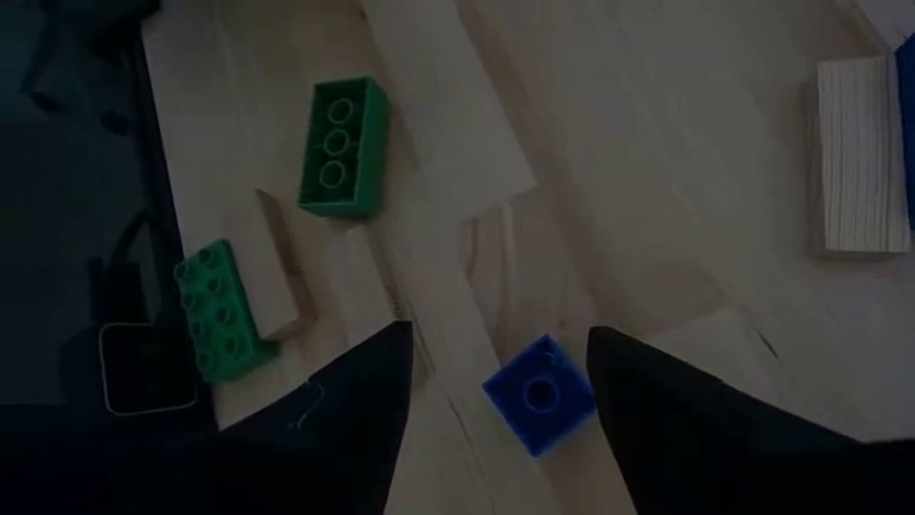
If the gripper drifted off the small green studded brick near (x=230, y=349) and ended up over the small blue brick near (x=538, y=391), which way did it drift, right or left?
Right
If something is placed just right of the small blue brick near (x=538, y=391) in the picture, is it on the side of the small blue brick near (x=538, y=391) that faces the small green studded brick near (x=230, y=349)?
No
